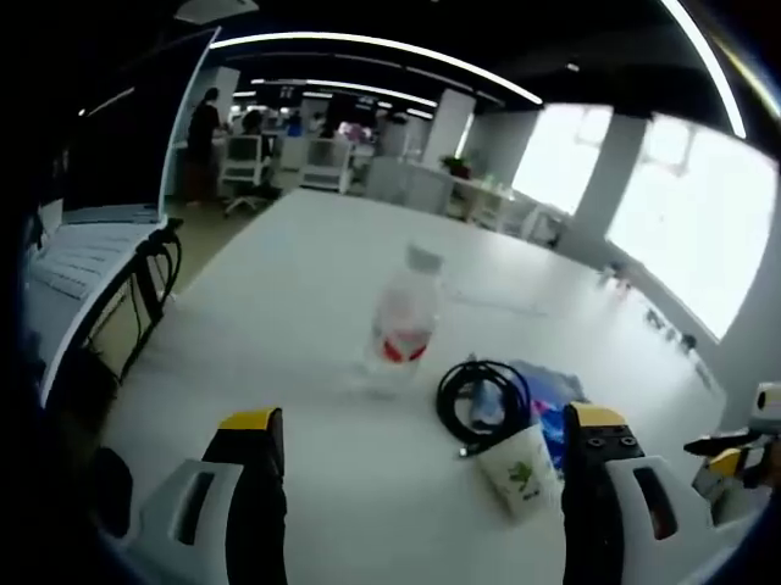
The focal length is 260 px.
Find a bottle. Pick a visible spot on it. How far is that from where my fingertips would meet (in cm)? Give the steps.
Where the fingertips would meet: pixel (411, 399), depth ≈ 12.4 cm
Bottle: pixel (405, 316), depth ≈ 22.4 cm
Ahead = object depth − fingertip depth = 22.4 − 12.4 = 10.0 cm
Right of the fingertips ≈ -0.6 cm
Down from the fingertips ≈ -3.6 cm
Straight-line distance = √(ahead² + right² + down²) = √(10.0² + (-0.6)² + (-3.6)²) = 10.6 cm
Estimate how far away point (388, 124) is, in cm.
214.1
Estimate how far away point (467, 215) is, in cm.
365.7
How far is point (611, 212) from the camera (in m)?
2.173
